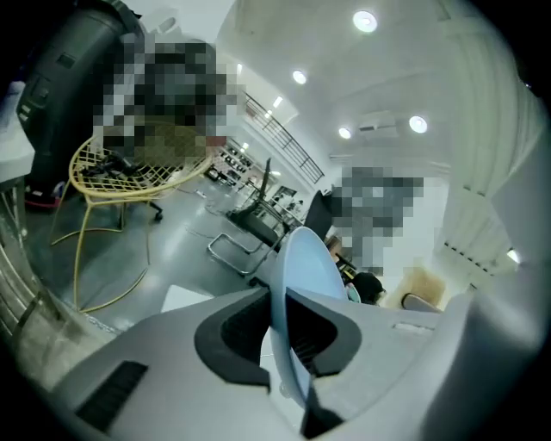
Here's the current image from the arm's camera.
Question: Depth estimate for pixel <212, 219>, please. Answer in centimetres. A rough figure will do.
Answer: The depth is 167 centimetres.

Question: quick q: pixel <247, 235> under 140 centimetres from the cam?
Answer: No.

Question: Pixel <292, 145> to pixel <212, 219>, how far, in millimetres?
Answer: They're about 4948 millimetres apart.

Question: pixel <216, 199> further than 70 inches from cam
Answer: Yes.

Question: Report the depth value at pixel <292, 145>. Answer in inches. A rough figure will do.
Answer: Somewhere near 199 inches.

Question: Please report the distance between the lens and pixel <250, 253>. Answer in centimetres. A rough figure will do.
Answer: 160 centimetres or so.

